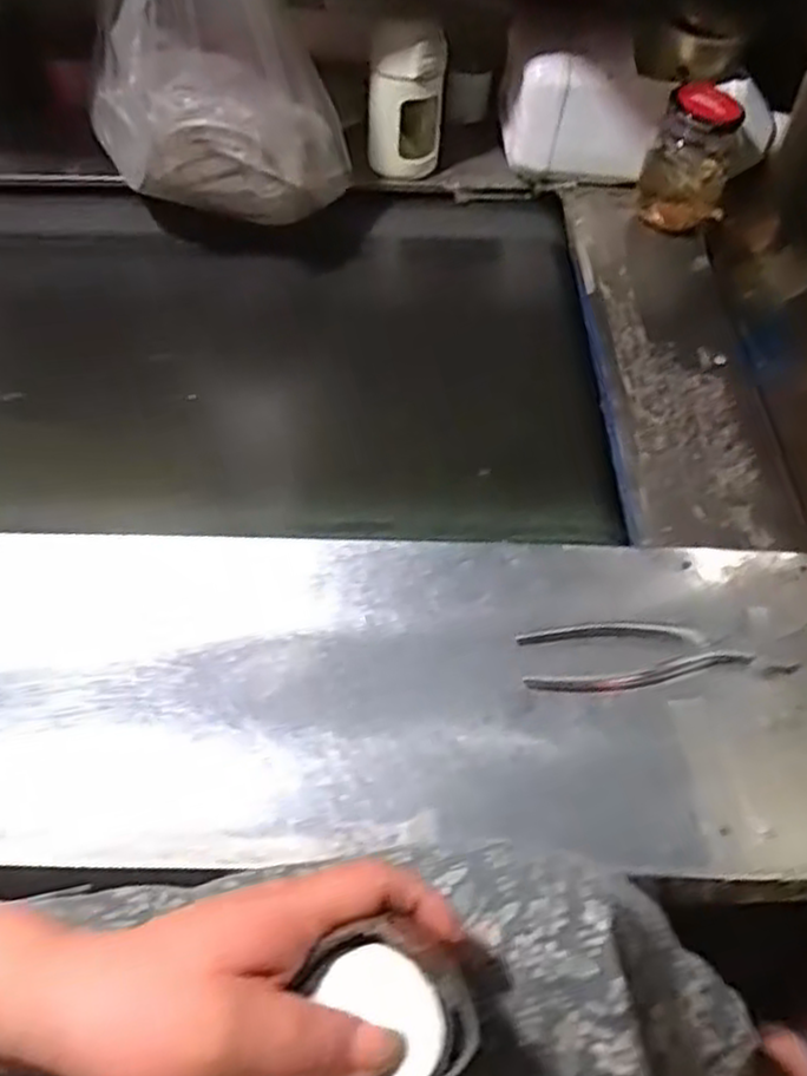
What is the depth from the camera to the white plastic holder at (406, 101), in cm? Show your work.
Opposite edges: (412, 20), (398, 182)
True size across the view ≈ 16.9 cm
Size in the image = √((412 - 398)² + (182 - 20)²) = 163 px
Focal length ≈ 870 px
Depth = focal length × true size / size in the image = 870 × 16.9 / 163 = 90.2 cm
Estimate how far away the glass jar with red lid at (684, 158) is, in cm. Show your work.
Opposite edges: (708, 81), (668, 235)
True size across the view ≈ 15.9 cm
Size in the image = √((708 - 668)² + (235 - 81)²) = 159 px
Depth = focal length × true size / size in the image = 870 × 15.9 / 159 = 87.0 cm
